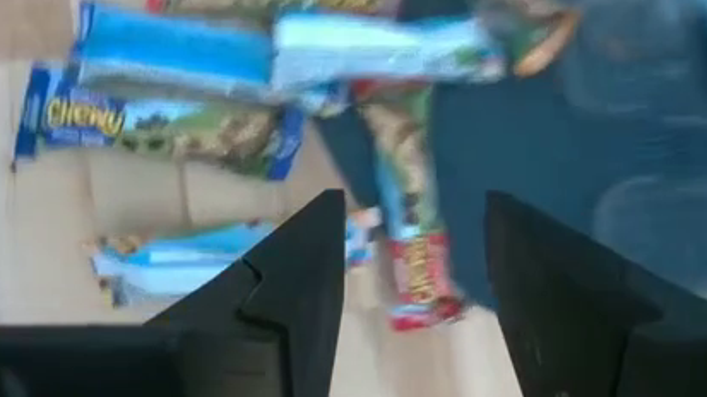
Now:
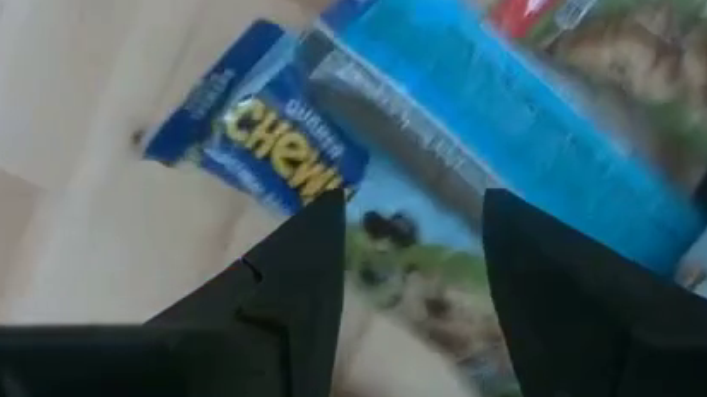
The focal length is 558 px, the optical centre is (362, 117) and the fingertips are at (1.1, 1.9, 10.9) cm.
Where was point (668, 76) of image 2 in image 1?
out of view
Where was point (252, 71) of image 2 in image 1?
[48, 92]
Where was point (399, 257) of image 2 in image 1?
[162, 132]
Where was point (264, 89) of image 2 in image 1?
[55, 94]
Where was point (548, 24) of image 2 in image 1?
[167, 0]
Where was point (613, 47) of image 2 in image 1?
out of view
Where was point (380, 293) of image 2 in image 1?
[163, 150]
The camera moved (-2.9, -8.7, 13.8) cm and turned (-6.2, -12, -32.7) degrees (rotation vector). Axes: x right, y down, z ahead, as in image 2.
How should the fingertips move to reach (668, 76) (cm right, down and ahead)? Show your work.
In image 1: out of view, so can't triangulate
Depth by eye ≈ 11.6 cm
Right of the camera = (x - centre x) × depth / focal length = (668 - 362) × 11.6 / 558 = 6.4 cm
Down from the camera = (y - centre y) × depth / focal length = (76 - 117) × 11.6 / 558 = -0.9 cm
Offset = (right, down, depth) - fingertips = (6.4, -0.9, 11.6) - (1.1, 1.9, 10.9) = (5.3, -2.8, 0.7) cm
If I closed now, would that point be between the fingertips? no
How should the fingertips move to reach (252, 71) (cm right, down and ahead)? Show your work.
In image 1: (48, 92)
Lens distortion: small
Corrected for the turn = (48, 92) rotated by (6.2, 12, 32.7) degrees = (250, -88)
Parallax in y = -88 - 71 = -159 px
Pixels from centre = -88 - 117 = -205 px
Depth = (focal length × move down - pixels from centre × move ahead) / parallax = (558 × (-8.7) - (-205) × 13.8) / (-159) = (-4854.6 - (-2829)) / (-159) = -2025.6 / (-159) = 12.7 cm
Right of the camera = (x - centre x) × depth / focal length = (252 - 362) × 12.7 / 558 = -2.5 cm
Down from the camera = (y - centre y) × depth / focal length = (71 - 117) × 12.7 / 558 = -1.0 cm
Offset = (right, down, depth) - fingertips = (-2.5, -1.0, 12.7) - (1.1, 1.9, 10.9) = (-3.6, -2.9, 1.8) cm
If I closed now, would that point be between the fingertips? no
